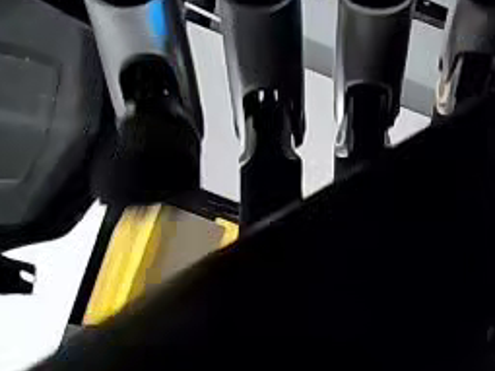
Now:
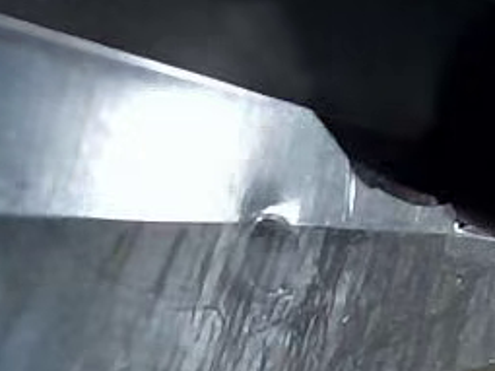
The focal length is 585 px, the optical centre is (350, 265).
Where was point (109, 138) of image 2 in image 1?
out of view
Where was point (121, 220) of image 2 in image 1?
out of view
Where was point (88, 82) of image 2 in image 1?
out of view
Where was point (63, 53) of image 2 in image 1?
out of view
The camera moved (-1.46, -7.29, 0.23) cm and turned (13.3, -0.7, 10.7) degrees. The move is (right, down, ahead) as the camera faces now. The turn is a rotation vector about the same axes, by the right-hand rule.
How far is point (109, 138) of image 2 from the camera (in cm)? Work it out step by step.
In image 1: out of view, so can't triangulate
Depth ≈ 7.7 cm
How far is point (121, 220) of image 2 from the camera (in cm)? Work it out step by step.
In image 1: out of view, so can't triangulate
Depth ≈ 8.0 cm
